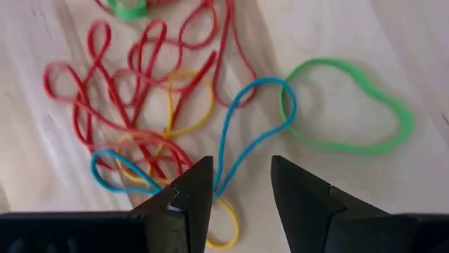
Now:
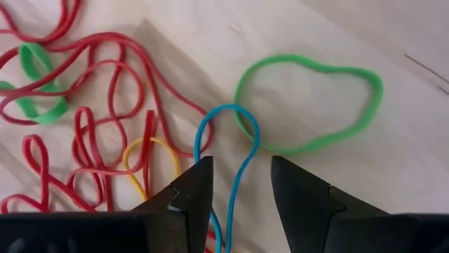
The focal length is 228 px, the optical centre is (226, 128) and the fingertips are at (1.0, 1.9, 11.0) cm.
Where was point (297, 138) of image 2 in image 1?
[322, 135]
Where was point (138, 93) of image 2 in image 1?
[209, 33]
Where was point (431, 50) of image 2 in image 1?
out of view
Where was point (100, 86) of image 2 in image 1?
[181, 10]
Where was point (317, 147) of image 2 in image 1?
[336, 151]
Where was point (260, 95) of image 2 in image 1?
[308, 86]
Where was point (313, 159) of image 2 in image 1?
[329, 158]
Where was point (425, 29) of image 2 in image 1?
out of view
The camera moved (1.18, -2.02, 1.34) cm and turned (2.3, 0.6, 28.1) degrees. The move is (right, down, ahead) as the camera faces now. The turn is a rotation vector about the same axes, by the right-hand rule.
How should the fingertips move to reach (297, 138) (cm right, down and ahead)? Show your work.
In image 1: (322, 135)
Lens distortion: small
Without the rotation = (322, 135) rotated by (-2.3, -0.6, -28.1) degrees = (313, 99)
Shift in y = 99 - 138 = -39 px
Pixels from centre = 99 - 128 = -29 px
Depth = (focal length * move down - pixels from centre * move ahead) / shift = (228 * (-2.02) - (-29) * 1.34) / (-39) = (-460.56 - (-38.86)) / (-39) = -421.7 / (-39) = 10.8 cm
Right of the camera = (x - centre x) * depth / focal length = (297 - 226) * 10.8 / 228 = 3.4 cm
Down from the camera = (y - centre y) * depth / focal length = (138 - 128) * 10.8 / 228 = 0.5 cm
Offset = (right, down, depth) - fingertips = (3.4, 0.5, 10.8) - (1.0, 1.9, 11.0) = (2.4, -1.4, -0.2) cm
Between the fingers? maybe
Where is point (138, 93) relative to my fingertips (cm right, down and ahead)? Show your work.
In image 1: (209, 33)
Lens distortion: small
Without the rotation = (209, 33) rotated by (-2.3, -0.6, -28.1) degrees = (167, 62)
Shift in y = 62 - 93 = -31 px
Pixels from centre = 62 - 128 = -66 px
Depth = (focal length * move down - pixels from centre * move ahead) / shift = (228 * (-2.02) - (-66) * 1.34) / (-31) = (-460.56 - (-88.44)) / (-31) = -372.12 / (-31) = 12.0 cm
Right of the camera = (x - centre x) * depth / focal length = (138 - 226) * 12.0 / 228 = -4.6 cm
Down from the camera = (y - centre y) * depth / focal length = (93 - 128) * 12.0 / 228 = -1.8 cm
Offset = (right, down, depth) - fingertips = (-4.6, -1.8, 12.0) - (1.0, 1.9, 11.0) = (-5.6, -3.7, 1.0) cm
Between the fingers? no
